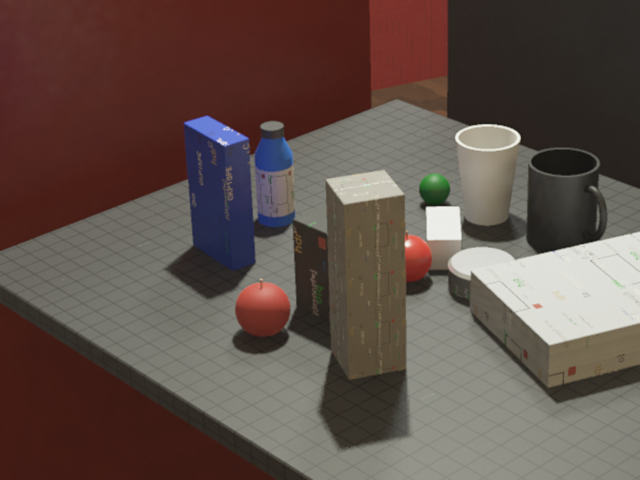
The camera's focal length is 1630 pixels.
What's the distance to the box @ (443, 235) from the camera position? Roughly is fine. 2.0 m
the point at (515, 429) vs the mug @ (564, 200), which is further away the mug @ (564, 200)
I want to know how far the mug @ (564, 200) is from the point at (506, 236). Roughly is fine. 0.1 m
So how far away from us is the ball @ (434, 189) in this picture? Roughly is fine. 2.2 m
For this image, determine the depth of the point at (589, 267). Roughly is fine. 1.9 m
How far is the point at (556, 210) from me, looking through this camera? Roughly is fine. 2.1 m
